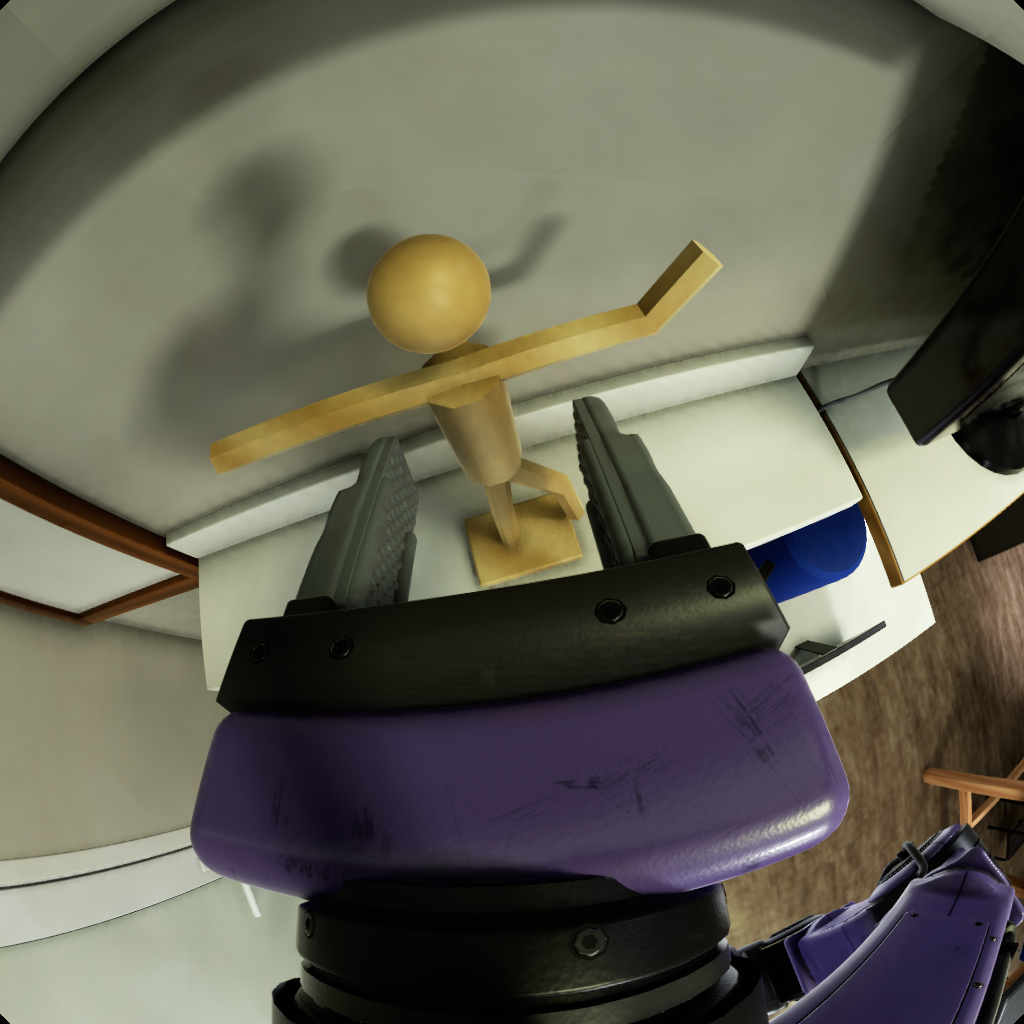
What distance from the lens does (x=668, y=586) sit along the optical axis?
0.206 ft

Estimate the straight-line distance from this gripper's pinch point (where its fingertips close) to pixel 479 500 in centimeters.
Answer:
13.7

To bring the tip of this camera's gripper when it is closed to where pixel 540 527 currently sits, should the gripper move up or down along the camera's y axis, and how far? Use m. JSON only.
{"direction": "down", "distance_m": 0.032}

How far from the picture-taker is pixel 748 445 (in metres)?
0.275

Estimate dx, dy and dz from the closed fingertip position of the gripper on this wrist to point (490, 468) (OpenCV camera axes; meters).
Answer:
(0.000, 0.007, -0.002)

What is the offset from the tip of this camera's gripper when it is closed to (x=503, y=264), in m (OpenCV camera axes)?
(0.004, -0.085, 0.014)

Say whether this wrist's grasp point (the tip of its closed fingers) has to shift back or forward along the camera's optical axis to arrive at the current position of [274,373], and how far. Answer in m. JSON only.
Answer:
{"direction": "forward", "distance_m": 0.030}

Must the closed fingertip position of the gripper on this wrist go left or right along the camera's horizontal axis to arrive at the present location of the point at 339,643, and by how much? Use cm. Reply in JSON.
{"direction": "left", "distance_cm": 2.1}

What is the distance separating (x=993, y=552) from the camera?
123.0cm

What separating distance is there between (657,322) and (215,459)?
13.8 cm

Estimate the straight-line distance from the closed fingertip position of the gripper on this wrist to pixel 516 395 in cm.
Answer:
11.7

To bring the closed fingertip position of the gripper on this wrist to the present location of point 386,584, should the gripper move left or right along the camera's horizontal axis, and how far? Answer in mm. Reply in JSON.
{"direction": "left", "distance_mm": 26}

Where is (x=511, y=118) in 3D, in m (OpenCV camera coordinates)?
(0.000, -0.133, 0.104)

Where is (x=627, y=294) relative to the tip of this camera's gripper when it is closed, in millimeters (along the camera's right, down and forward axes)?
(67, -90, 46)

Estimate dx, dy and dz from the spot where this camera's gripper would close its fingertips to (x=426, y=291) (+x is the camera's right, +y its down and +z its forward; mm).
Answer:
(-9, -22, -75)

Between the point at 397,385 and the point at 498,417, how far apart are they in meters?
0.032

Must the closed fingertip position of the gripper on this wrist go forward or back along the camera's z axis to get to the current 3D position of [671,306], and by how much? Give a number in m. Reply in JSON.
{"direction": "back", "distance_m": 0.047}

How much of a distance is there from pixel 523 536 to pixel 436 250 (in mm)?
204

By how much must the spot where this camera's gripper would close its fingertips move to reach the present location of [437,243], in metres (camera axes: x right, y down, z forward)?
(-0.008, -0.033, -0.075)

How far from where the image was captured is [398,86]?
0.084 meters
